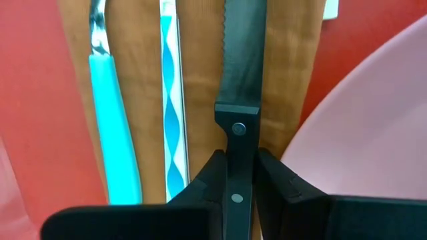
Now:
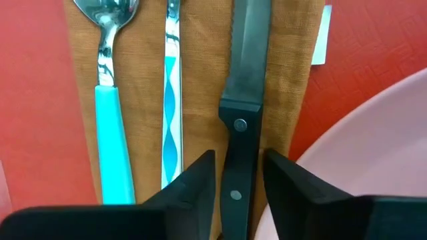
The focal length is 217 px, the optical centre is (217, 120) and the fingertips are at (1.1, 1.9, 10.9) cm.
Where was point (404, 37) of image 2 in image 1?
out of view
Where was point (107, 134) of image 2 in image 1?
[105, 109]
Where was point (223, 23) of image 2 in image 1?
out of view
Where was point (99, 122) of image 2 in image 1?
[97, 97]
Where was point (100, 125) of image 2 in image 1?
[98, 101]
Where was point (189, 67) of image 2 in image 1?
[187, 28]
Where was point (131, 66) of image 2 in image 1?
[125, 30]
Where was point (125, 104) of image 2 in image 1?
[122, 75]
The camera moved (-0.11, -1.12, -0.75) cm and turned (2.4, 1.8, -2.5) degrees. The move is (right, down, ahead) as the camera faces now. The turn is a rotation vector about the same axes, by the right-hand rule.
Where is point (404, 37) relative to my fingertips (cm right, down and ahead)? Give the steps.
In image 1: out of view, so can't triangulate
Depth ≈ 9.0 cm
Right of the camera ≈ 7.9 cm
Down from the camera ≈ -3.5 cm
From the fingertips = (right, down, depth) − fingertips = (7.9, -3.5, 9.0) − (1.1, 1.9, 10.9) = (6.8, -5.4, -1.9) cm
Would the fingertips close on that exact spot? no
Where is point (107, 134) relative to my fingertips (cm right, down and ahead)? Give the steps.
In image 1: (105, 109)
Lens distortion: small
Without the rotation = (105, 109) rotated by (-2.4, -1.8, 2.5) degrees = (97, 113)
Disparity in y = 113 − 134 = -21 px
Pixels from centre = 113 − 120 = -7 px
Depth = (focal length × move down − pixels from centre × move ahead) / disparity = (217 × (-1.12) − (-7) × (-0.75)) / (-21) = (-243.04 − 5.25) / (-21) = -248.29 / (-21) = 11.8 cm
Right of the camera = (x − centre x) × depth / focal length = (107 − 217) × 11.8 / 217 = -6.0 cm
Down from the camera = (y − centre y) × depth / focal length = (134 − 120) × 11.8 / 217 = 0.8 cm
From the fingertips = (right, down, depth) − fingertips = (-6.0, 0.8, 11.8) − (1.1, 1.9, 10.9) = (-7.1, -1.1, 0.9) cm
Would the fingertips close on that exact spot? no
